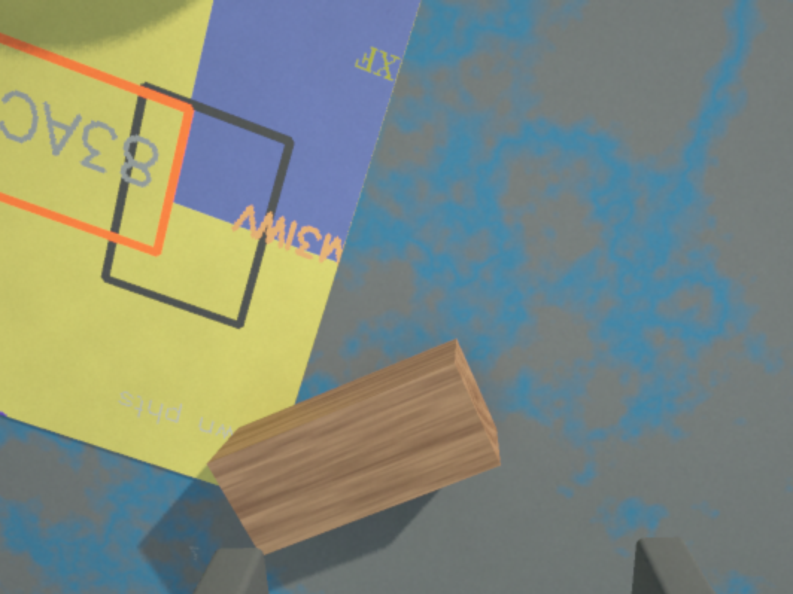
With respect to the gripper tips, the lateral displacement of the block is 2.8 cm left.
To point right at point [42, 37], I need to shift 12.1 cm left and 12.4 cm up.
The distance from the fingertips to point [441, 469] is 5.5 cm.
